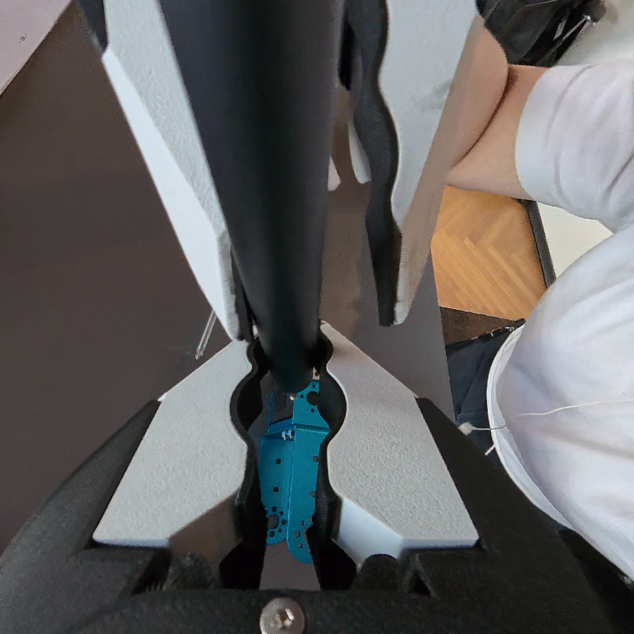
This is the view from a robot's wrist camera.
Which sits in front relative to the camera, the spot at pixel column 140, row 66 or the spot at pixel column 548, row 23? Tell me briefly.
The spot at pixel column 140, row 66, it seems.
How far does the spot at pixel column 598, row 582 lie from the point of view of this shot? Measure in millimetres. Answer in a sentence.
The camera is 989 millimeters from the spot at pixel column 598, row 582.
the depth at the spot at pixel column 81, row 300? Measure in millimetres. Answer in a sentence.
The depth is 214 millimeters.
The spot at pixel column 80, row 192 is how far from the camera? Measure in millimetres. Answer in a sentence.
The camera is 240 millimeters from the spot at pixel column 80, row 192.
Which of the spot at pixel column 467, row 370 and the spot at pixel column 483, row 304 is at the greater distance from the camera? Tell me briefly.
The spot at pixel column 483, row 304, I'd say.
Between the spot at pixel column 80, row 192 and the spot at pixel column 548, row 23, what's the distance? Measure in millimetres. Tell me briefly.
Looks like 2822 millimeters.
